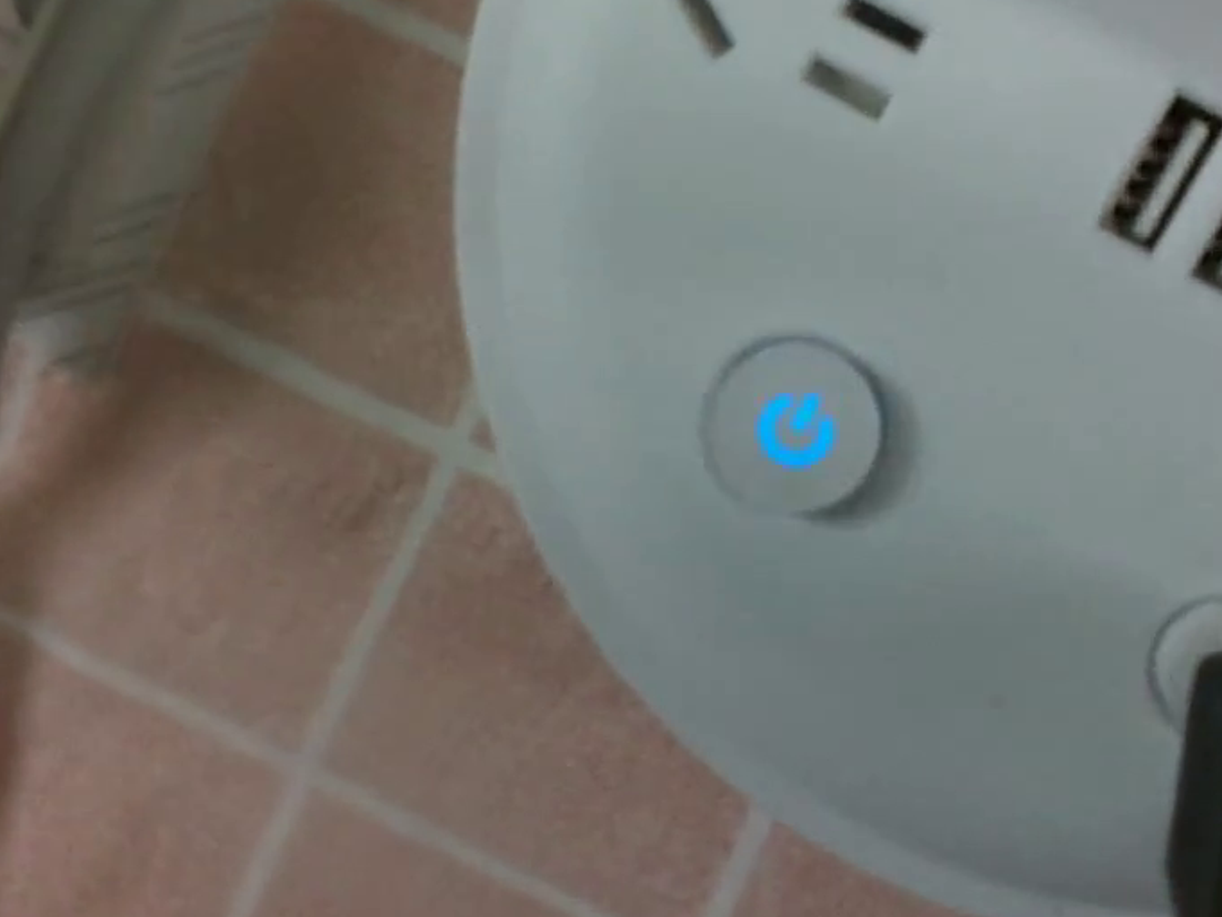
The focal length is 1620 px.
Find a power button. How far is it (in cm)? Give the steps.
Pixel: (790, 426)
Opposite edges: (704, 426), (881, 426)
Span in the image = 881 - 704 = 177 px
Real span ≈ 1.6 cm
Depth = focal length × real span / span in the image = 1620 × 1.6 / 177 = 14.6 cm
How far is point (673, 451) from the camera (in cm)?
15.3
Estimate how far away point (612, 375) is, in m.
0.15
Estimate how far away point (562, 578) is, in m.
0.16
